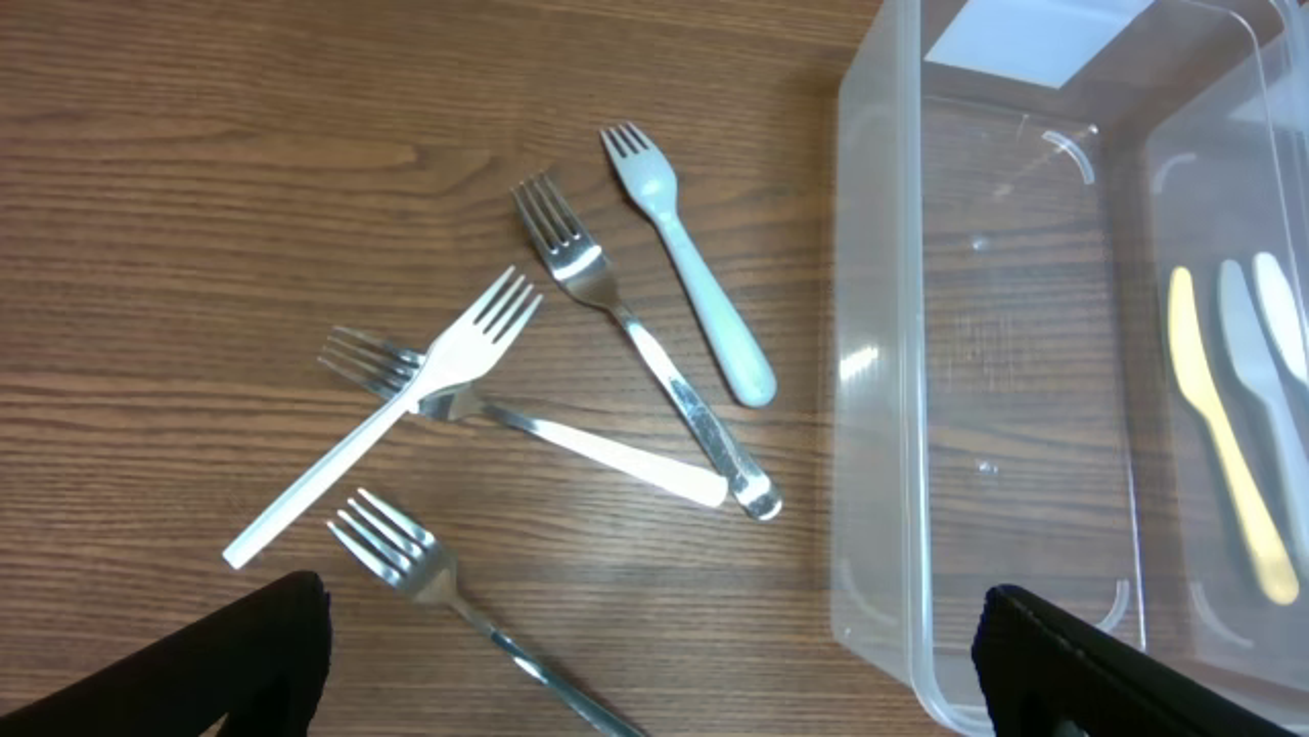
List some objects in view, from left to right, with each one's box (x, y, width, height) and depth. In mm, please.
- white plastic fork: [223, 266, 319, 303], 303 mm
- silver metal fork: [319, 326, 407, 182], 296 mm
- silver metal fork: [327, 489, 315, 248], 279 mm
- silver metal fork: [511, 174, 270, 346], 315 mm
- white plastic fork: [601, 123, 176, 284], 326 mm
- clear plastic bin: [830, 0, 479, 733], 371 mm
- yellow plastic knife: [1168, 268, 131, 338], 331 mm
- white plastic knife: [1219, 260, 90, 311], 323 mm

